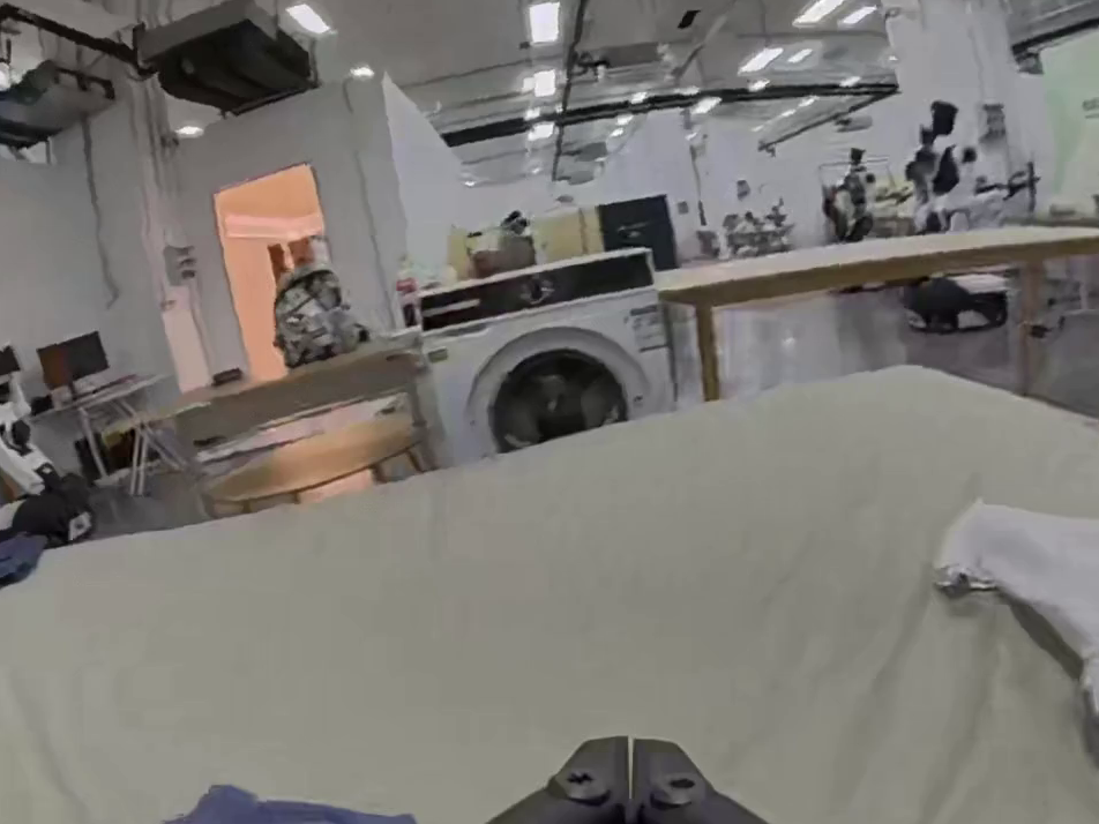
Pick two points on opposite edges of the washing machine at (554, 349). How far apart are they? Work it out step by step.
Real span ≈ 58.9 cm
Edges: (432, 380), (665, 323)
Span in the image = √((665 − 432)² + (380 − 323)²) = 240 px
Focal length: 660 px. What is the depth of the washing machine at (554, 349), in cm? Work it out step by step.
Depth = focal length × real span ÷ span in the image = 660 × 58.9 ÷ 240 = 162.0 cm
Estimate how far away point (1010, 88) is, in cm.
529.5
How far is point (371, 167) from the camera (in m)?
5.742
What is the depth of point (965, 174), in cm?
365.0
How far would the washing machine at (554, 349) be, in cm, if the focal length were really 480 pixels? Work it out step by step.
Depth = focal length × real span ÷ span in the image = 480 × 58.9 ÷ 240 = 117.8 cm
